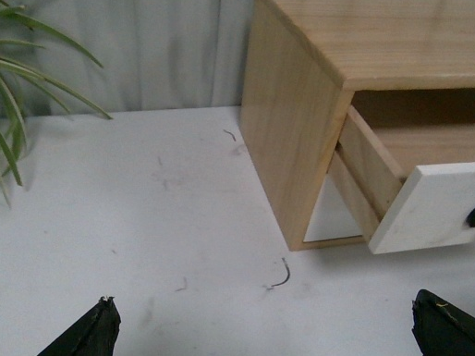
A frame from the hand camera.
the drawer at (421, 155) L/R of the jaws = Right
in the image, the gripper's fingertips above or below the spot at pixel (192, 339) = Above
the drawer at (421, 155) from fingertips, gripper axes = 18.4 cm to the right, 5.6 cm down, 25.8 cm forward
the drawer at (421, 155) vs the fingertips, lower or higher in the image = Higher
